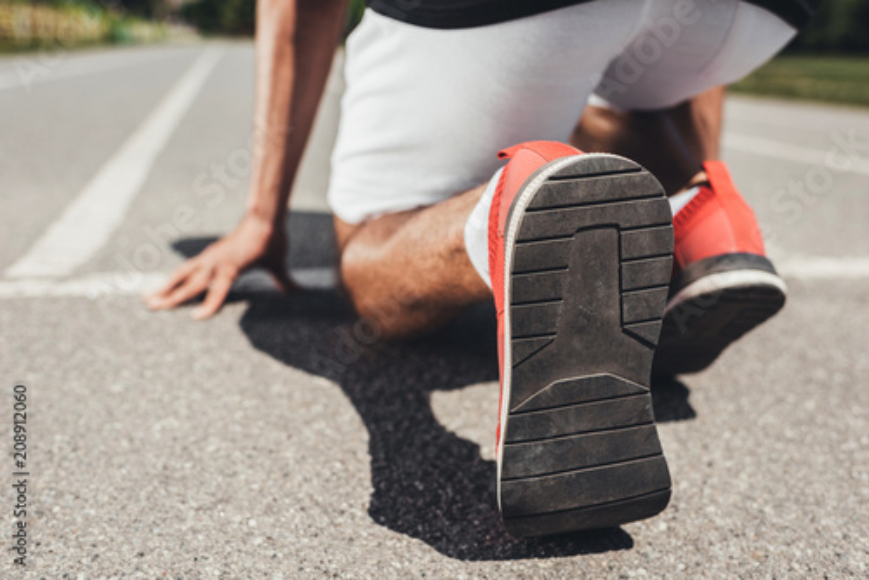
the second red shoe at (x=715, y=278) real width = 0.092 m
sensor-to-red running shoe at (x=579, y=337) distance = 0.865 m
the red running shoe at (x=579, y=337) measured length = 0.270 m
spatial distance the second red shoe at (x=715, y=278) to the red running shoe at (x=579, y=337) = 0.161 m
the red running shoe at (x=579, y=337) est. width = 0.111 m
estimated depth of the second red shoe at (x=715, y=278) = 0.964 m
